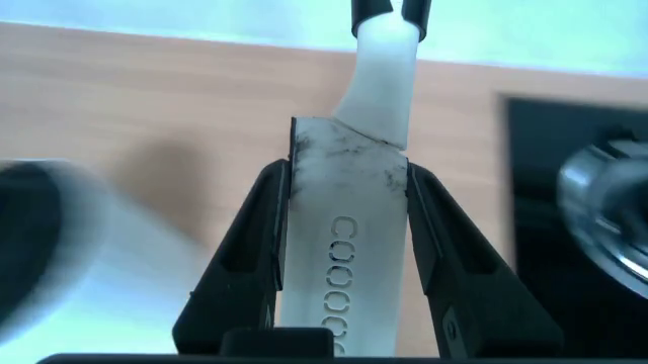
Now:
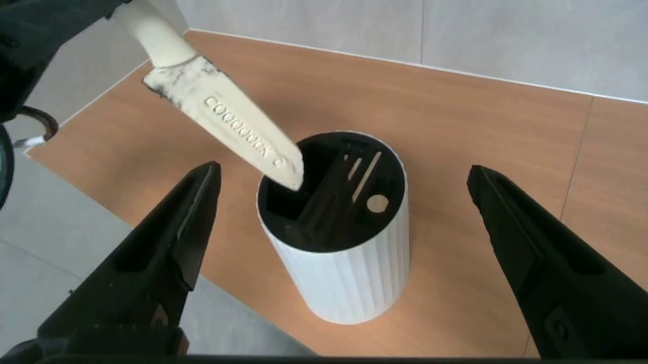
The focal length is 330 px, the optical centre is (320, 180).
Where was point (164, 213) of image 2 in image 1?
on the gripper
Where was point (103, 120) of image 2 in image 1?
out of view
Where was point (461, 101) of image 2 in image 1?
[273, 86]
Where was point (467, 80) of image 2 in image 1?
[279, 61]
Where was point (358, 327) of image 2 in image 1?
out of view
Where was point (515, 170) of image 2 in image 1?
hidden
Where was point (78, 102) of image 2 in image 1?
out of view
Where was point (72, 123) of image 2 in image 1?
out of view
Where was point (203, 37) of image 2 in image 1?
out of view
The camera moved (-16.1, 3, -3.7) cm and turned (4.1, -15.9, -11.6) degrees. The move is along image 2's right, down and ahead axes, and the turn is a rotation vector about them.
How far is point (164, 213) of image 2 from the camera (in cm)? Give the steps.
In image 1: it moves with the camera, so can't triangulate
Depth by eye: about 9.1 cm
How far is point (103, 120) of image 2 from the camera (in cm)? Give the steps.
In image 1: out of view, so can't triangulate
Depth by eye: about 90.3 cm
